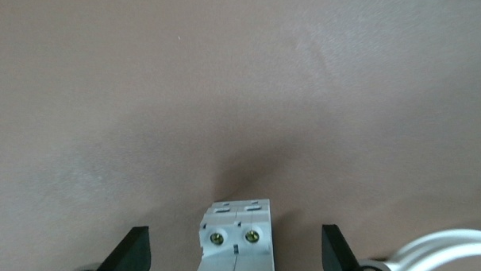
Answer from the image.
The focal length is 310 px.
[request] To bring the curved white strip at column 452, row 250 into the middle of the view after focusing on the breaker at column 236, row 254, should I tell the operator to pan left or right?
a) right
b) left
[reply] a) right
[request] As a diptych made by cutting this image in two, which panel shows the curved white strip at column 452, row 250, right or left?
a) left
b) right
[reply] b) right
